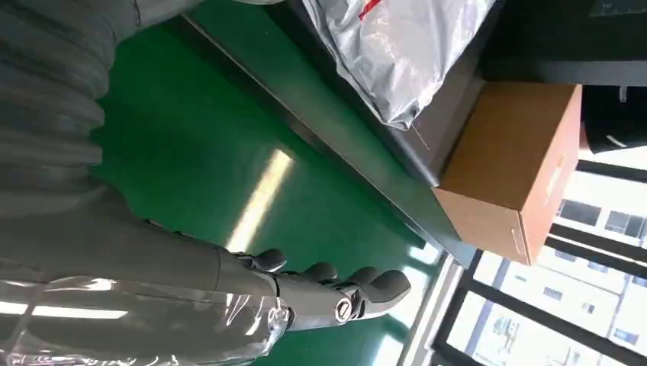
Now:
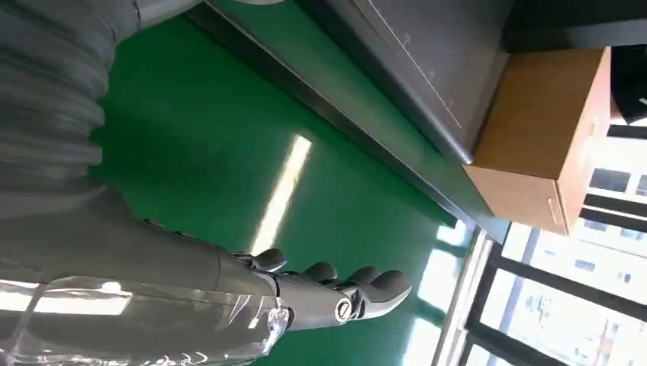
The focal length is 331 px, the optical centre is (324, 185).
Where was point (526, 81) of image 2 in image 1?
[499, 110]
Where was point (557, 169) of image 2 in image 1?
[521, 200]
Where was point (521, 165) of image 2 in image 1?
[487, 193]
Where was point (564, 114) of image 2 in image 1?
[533, 147]
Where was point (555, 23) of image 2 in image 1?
[529, 56]
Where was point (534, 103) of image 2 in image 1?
[505, 132]
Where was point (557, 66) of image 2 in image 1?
[529, 99]
